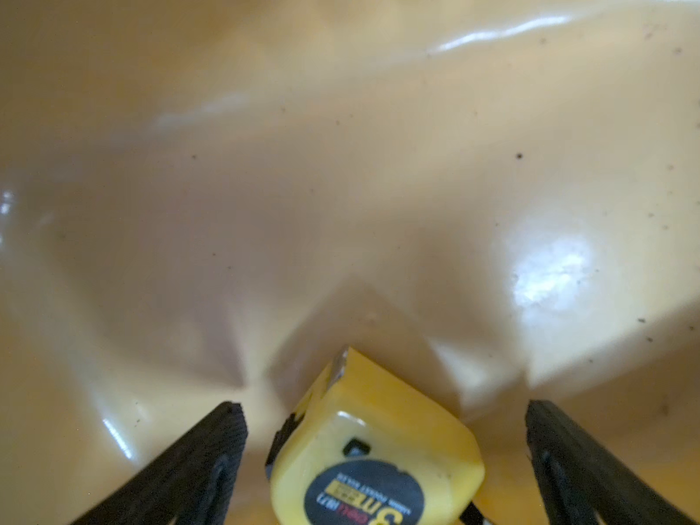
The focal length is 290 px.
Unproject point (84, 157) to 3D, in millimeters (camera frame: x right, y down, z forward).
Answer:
(-75, -28, 92)

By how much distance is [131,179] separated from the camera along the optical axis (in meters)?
0.092

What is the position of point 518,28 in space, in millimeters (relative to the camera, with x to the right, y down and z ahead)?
(41, -53, 65)

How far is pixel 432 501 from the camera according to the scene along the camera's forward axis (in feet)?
0.301

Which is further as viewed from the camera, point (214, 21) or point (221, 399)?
point (221, 399)

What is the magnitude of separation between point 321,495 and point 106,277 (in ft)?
0.315

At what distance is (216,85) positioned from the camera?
0.080 metres

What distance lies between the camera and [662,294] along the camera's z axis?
8.2cm

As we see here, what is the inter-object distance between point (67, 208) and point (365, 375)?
0.103 metres

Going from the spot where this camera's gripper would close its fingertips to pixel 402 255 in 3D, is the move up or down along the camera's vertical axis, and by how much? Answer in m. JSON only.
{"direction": "up", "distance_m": 0.051}

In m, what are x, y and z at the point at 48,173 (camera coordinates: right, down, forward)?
(-0.088, -0.025, 0.095)

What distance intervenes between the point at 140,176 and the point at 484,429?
0.140 metres

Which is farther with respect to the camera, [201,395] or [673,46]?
[201,395]

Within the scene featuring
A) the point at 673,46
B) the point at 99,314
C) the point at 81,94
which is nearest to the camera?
the point at 673,46

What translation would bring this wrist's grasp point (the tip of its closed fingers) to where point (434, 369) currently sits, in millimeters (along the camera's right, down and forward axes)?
(20, -13, 6)

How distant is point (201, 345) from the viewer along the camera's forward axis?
0.110m

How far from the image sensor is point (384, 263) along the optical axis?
91 mm

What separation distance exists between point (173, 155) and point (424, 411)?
0.344 ft

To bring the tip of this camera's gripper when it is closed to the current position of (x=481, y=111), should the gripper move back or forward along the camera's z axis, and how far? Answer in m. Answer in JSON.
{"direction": "back", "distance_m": 0.023}

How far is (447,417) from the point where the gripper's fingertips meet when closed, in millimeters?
24

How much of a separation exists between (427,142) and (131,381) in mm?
132

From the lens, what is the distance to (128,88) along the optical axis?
8.3cm

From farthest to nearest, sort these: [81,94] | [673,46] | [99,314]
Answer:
[99,314], [81,94], [673,46]

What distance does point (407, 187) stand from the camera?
0.082m

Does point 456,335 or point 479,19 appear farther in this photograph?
point 456,335

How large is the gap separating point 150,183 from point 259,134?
0.036 m

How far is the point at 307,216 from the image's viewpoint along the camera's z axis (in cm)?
8.9
